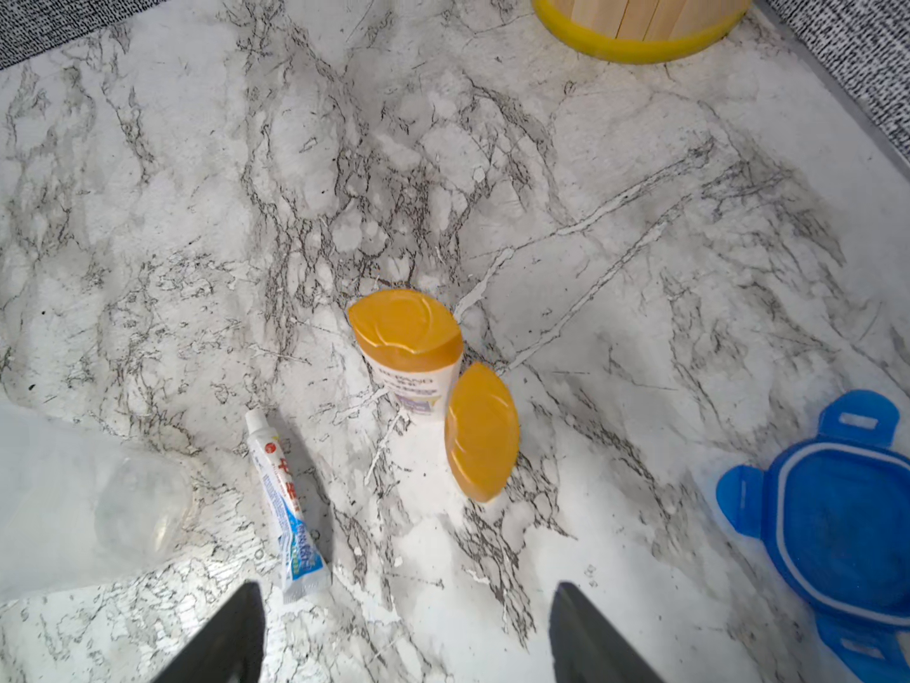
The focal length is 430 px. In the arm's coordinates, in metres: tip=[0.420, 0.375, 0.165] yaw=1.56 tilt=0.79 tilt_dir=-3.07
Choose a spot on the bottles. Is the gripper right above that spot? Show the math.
Bottles: pixel (409, 344)
Spot straight below the gripper: (433, 559)
Gap right in the picture ≈ -0.004 m
Gap up in the picture ≈ 0.071 m
Picture right, in the arm's axes = (cos(yaw), sin(yaw)) = (cos(1.56), sin(1.56)) = (0.011, 1.000)
Picture up, in the arm's axes = (-sin(yaw), cos(yaw)) = (-1.000, 0.011)
Move = gap right * picture right + gap up * picture up = -0.004 * (0.011, 1.000) + 0.071 * (-1.000, 0.011) = (-0.071, -0.003) m
New position = tip + move = (0.420, 0.375) + (-0.071, -0.003) = (0.349, 0.372) m
Distance to move = sqrt((-0.071)^2 + (-0.003)^2) = 0.071 m
Lined up (within 0.02 m)? 0.071 >= 0.02, so no
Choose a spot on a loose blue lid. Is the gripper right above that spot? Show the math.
Loose blue lid: pixel (863, 534)
Spot straight below the gripper: (433, 559)
Gap right in the picture ≈ 0.217 m
Gap up in the picture ≈ 0.014 m
Picture right, in the arm's axes = (cos(yaw), sin(yaw)) = (cos(1.56), sin(1.56)) = (0.011, 1.000)
Picture up, in the arm's axes = (-sin(yaw), cos(yaw)) = (-1.000, 0.011)
Move = gap right * picture right + gap up * picture up = 0.217 * (0.011, 1.000) + 0.014 * (-1.000, 0.011) = (-0.012, 0.217) m
New position = tip + move = (0.420, 0.375) + (-0.012, 0.217) = (0.408, 0.592) m
Distance to move = sqrt((-0.012)^2 + 0.217^2) = 0.217 m
Lined up (within 0.02 m)? 0.217 >= 0.02, so no
